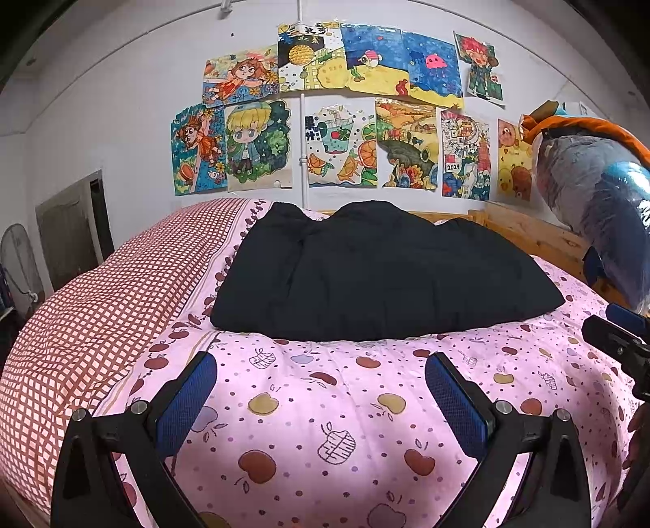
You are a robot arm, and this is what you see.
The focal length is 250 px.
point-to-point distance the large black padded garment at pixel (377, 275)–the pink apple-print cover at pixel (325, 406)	18.2 cm
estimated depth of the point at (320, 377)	17.7 cm
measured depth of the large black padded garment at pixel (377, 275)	29.2 cm
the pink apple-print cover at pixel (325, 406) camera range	14.5 cm
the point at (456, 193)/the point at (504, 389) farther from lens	the point at (456, 193)
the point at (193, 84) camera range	67.9 cm
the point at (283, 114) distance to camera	77.3 cm
